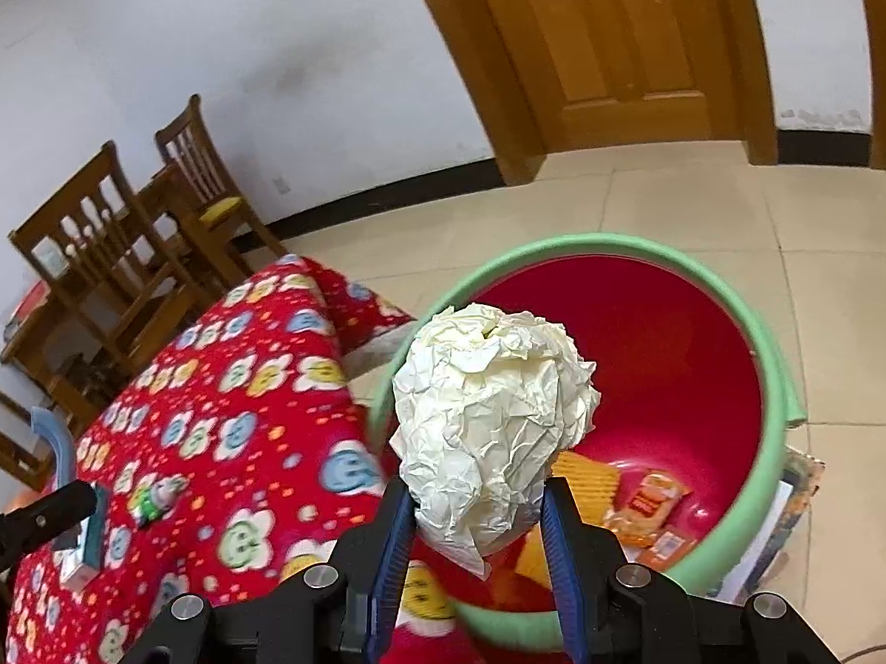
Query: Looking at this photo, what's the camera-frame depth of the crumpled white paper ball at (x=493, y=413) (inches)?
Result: 4.0 inches
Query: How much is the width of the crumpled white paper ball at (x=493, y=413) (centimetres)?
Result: 4.5 centimetres
